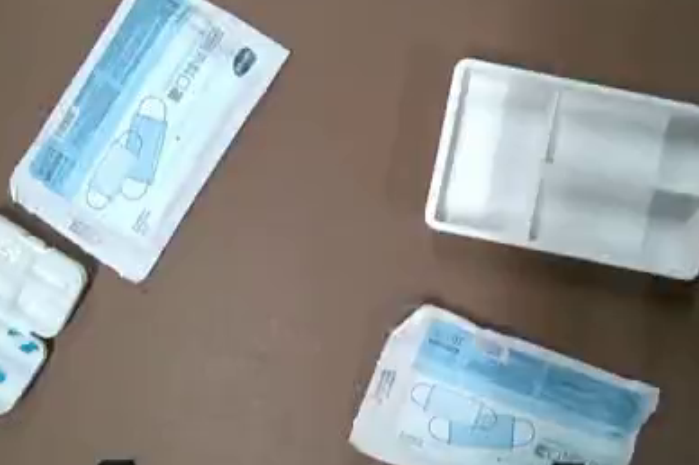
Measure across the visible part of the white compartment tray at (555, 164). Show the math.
Actual size ≈ 14.4 cm
Edges: (561, 253), (595, 85)
Size in pixels = √((595 - 561)² + (253 - 85)²) = 171 px
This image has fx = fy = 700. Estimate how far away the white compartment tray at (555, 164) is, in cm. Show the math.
Distance = focal length × actual size / size in pixels = 700 × 14.4 / 171 = 58.9 cm
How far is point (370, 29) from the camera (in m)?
0.612
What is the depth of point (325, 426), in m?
0.629
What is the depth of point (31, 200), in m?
0.618
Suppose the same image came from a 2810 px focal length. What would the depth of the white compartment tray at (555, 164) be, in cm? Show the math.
Distance = focal length × actual size / size in pixels = 2810 × 14.4 / 171 = 236.6 cm
